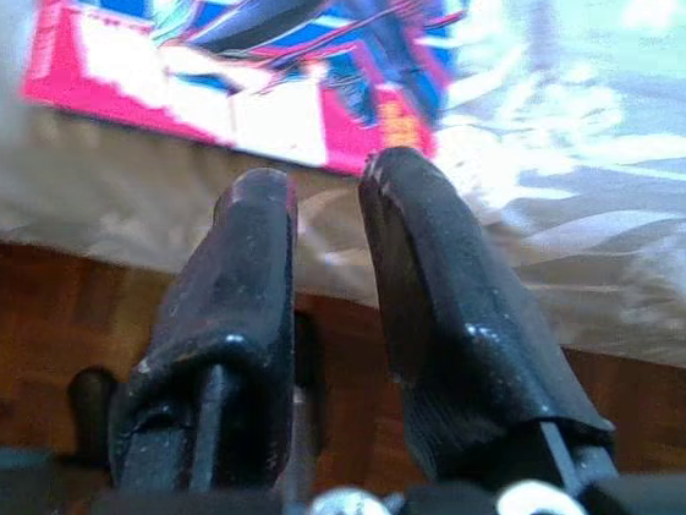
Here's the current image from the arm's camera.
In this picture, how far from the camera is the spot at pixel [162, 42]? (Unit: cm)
23.2 cm.
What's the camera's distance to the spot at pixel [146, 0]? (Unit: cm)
23.1 cm.
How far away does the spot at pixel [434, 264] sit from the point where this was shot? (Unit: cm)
6.5 cm.
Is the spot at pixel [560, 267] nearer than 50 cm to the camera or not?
Yes.
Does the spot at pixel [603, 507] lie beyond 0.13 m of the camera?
No.
